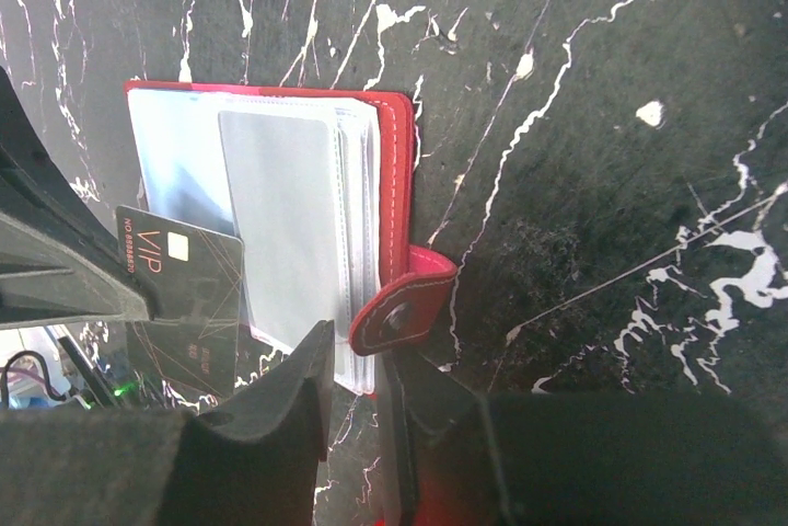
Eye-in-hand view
Approach-axis distance from fingertips to the dark credit card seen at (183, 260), please.
a: 0.024 m b: 0.014 m c: 0.041 m
Answer: c: 0.041 m
To grab the dark credit card, do I steer left or right?
a: right b: left
Answer: b: left
